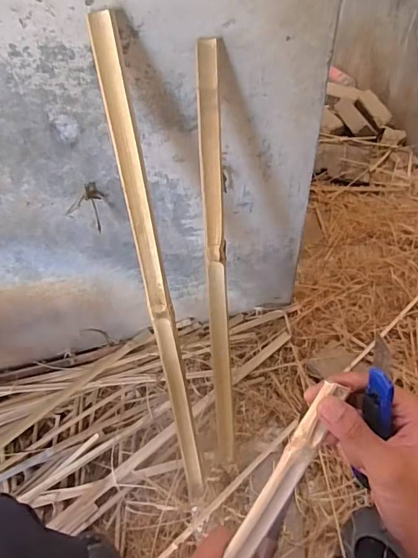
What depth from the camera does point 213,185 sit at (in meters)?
0.69

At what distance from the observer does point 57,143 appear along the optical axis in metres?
0.68

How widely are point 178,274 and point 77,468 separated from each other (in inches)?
19.11

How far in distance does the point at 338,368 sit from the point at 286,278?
252 millimetres

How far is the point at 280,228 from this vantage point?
94.2cm

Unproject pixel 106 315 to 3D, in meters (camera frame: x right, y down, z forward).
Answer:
(-0.254, 0.091, 1.066)

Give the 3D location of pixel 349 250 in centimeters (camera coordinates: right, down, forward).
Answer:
(44.0, -9.0, 134.2)

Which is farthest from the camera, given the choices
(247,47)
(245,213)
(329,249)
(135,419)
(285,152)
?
(329,249)

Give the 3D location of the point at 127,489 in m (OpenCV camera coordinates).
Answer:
(-0.176, 0.454, 0.928)

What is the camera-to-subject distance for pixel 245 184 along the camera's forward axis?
0.84 meters

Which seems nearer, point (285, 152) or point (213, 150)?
point (213, 150)

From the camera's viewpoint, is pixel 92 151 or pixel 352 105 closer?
pixel 92 151

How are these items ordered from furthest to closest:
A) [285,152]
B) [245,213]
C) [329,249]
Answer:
[329,249], [245,213], [285,152]

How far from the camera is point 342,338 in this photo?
1090 millimetres

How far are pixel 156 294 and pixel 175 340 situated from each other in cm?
9.2

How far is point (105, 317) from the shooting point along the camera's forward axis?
1071 mm

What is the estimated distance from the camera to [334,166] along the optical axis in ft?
5.13

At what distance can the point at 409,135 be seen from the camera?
1.61 m

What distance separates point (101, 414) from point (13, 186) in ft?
1.91

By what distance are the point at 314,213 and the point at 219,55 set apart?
2.982ft

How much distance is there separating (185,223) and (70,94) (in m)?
0.33

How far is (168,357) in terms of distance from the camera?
2.539ft

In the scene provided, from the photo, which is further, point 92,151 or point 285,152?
point 285,152
